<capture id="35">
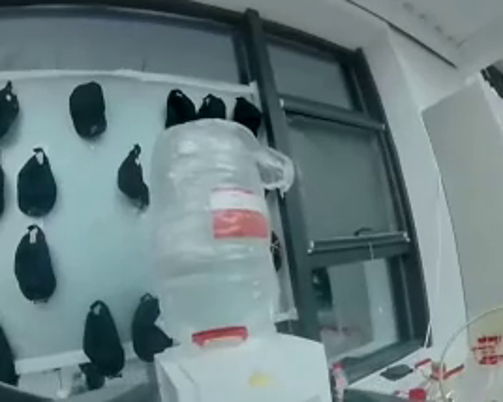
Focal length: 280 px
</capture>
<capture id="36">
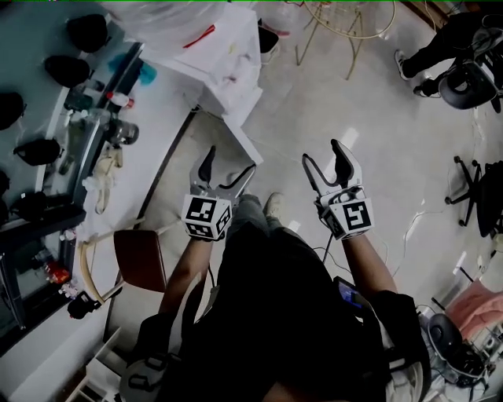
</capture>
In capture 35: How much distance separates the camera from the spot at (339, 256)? Around 137.6 centimetres.
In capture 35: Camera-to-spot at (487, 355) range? About 88.8 centimetres from the camera.
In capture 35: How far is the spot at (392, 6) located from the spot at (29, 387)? Estimated: 312.3 centimetres.
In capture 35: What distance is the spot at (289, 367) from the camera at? Estimated at 45.6 centimetres.
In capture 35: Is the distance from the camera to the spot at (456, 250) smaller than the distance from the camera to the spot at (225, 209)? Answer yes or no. no
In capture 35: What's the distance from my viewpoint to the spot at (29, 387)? Close to 74.1 centimetres.
